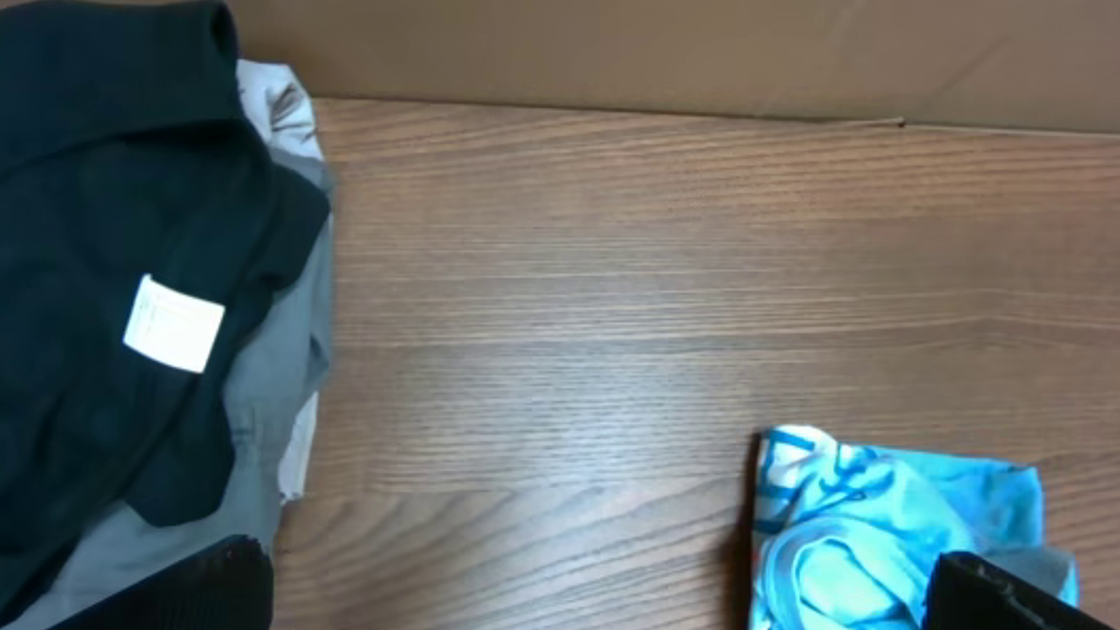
**Question:** Hey, how wide's the small white tag?
(1) 2.3in
(2) 1.2in
**Answer:** 2

**Question:** Need depth of the small white tag from the camera.
(1) 9.7in
(2) 15.8in
**Answer:** 1

